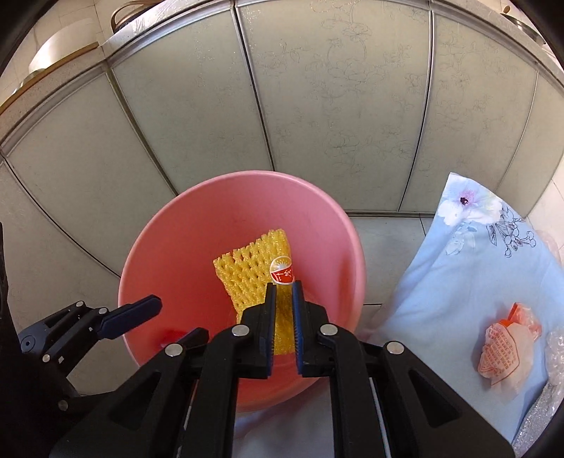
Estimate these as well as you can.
measured depth of the spot at (256,67): 35.9 cm
depth at the spot at (414,146): 45.9 cm
the spot at (103,246) depth from viewpoint: 41.7 cm
nearer the camera, the spot at (268,276) or the spot at (350,90): The spot at (268,276)
range to the spot at (298,123): 47.2 cm
the spot at (202,136) depth (from camera): 51.9 cm
true distance the spot at (256,67) to the spot at (350,90): 20.9 cm
